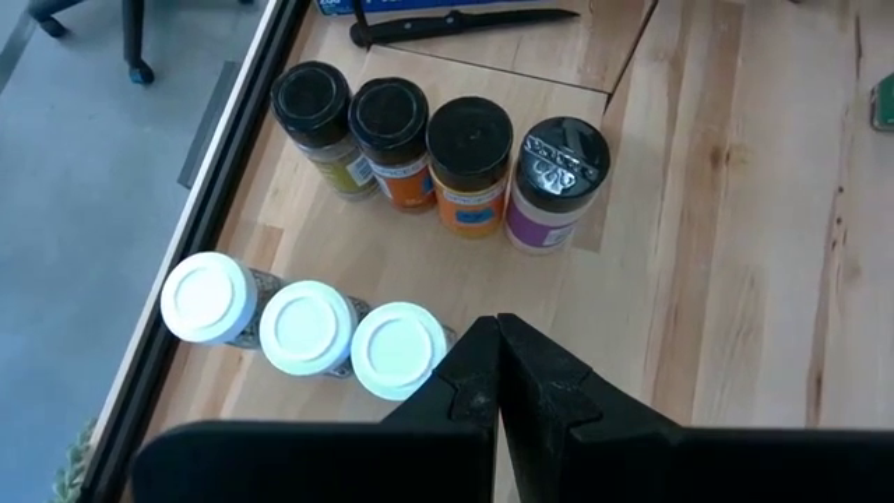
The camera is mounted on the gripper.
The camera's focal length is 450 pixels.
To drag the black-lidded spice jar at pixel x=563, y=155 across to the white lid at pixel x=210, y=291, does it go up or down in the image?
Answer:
down
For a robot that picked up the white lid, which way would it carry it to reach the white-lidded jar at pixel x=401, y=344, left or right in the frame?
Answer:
right
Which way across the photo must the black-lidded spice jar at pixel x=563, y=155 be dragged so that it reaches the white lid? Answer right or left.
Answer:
left
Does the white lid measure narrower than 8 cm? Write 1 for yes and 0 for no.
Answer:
1
